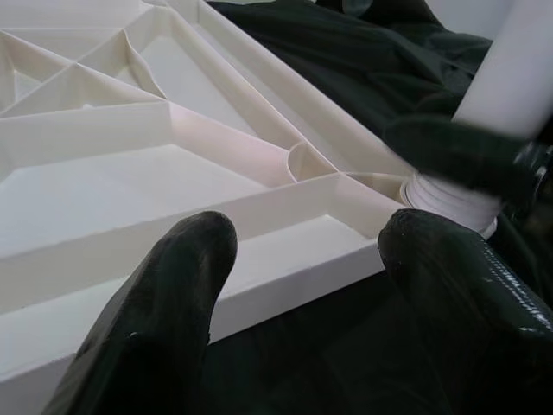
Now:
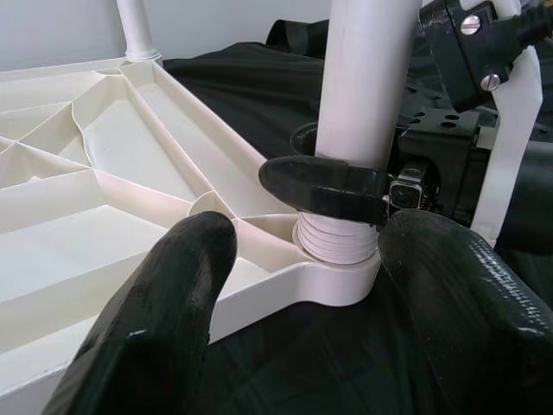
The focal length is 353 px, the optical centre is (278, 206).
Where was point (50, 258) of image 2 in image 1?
[124, 196]
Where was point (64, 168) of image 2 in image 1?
[133, 96]
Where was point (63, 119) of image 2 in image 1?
[115, 46]
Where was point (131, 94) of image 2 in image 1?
[181, 30]
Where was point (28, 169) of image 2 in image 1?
[82, 95]
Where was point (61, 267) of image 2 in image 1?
[139, 206]
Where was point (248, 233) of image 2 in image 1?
[353, 191]
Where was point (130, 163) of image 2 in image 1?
[190, 104]
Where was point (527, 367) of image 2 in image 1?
on the gripper
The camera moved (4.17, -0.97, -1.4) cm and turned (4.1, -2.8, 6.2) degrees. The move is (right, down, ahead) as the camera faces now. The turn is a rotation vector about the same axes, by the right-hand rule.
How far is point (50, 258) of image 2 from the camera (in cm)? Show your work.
Same point in image 1: (124, 196)
Lens distortion: small
With the camera's turn undone = (124, 196) rotated by (-4.1, 2.8, -6.2) degrees = (145, 237)
Shift in x = 145 − 50 = 95 px
Pixels from centre = 145 − 278 = -133 px
Depth = (focal length × move right − pixels from centre × move ahead) / shift = (353 × 4.17 − (-133) × (-1.4)) / 95 = (1472.01 − 186.2) / 95 = 1285.81 / 95 = 13.5 cm
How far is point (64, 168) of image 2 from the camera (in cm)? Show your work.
Same point in image 1: (133, 96)
Lens distortion: small
With the camera's turn undone = (133, 96) rotated by (-4.1, 2.8, -6.2) degrees = (146, 140)
Shift in x = 146 − 64 = 82 px
Pixels from centre = 146 − 278 = -132 px
Depth = (focal length × move right − pixels from centre × move ahead) / shift = (353 × 4.17 − (-132) × (-1.4)) / 82 = (1472.01 − 184.8) / 82 = 1287.21 / 82 = 15.7 cm
